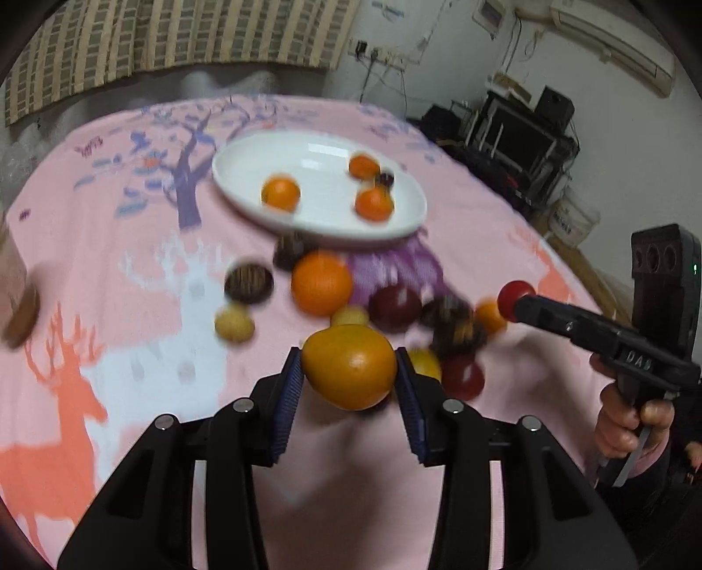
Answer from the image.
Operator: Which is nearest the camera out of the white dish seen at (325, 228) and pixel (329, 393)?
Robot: Going with pixel (329, 393).
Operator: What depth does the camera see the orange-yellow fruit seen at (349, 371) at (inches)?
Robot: About 3.8 in from the camera.
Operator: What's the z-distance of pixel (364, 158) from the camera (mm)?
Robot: The depth is 333 mm.
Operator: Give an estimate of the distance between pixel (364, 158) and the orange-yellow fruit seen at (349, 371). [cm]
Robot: It comes to 31.3 cm.
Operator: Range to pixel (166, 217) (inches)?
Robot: Depth: 8.7 in.
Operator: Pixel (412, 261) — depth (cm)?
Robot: Roughly 27.2 cm.
